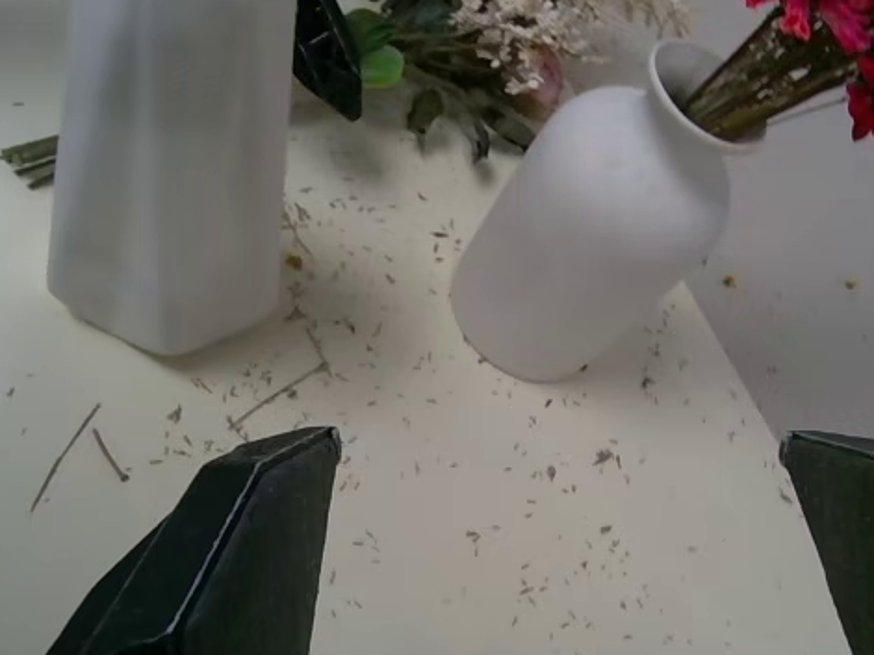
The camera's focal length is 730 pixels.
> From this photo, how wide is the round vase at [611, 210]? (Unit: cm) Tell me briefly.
roughly 7.2 centimetres
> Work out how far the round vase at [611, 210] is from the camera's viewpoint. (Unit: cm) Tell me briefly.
The round vase at [611, 210] sits about 24.5 centimetres away.
